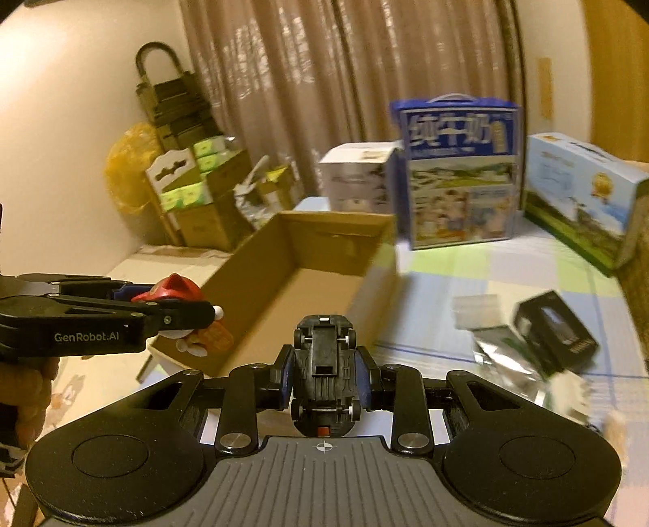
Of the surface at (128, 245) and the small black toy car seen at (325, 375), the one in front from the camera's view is the small black toy car seen at (325, 375).
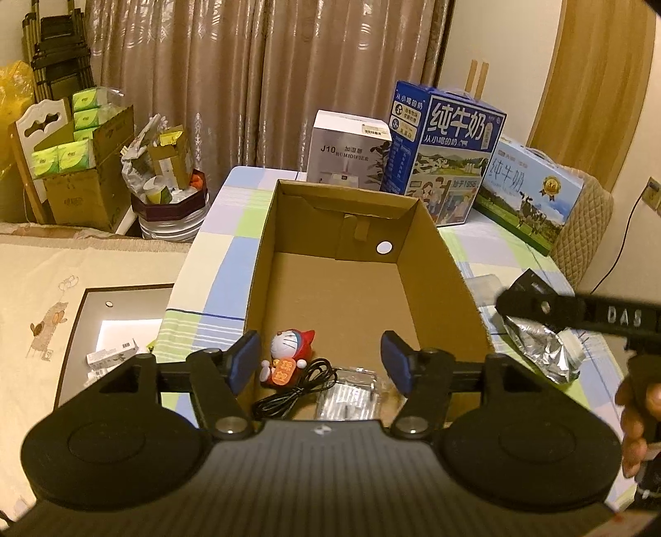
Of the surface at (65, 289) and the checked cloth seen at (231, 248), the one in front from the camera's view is the checked cloth seen at (231, 248).
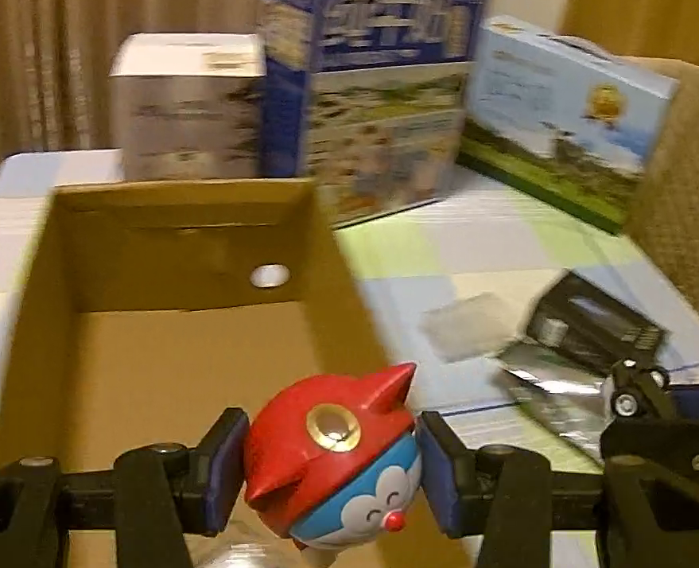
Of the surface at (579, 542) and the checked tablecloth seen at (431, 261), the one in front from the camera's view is the surface at (579, 542).
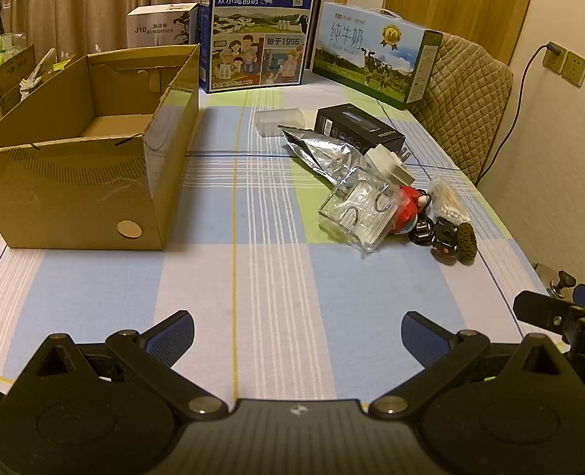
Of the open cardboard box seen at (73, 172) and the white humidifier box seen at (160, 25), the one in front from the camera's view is the open cardboard box.
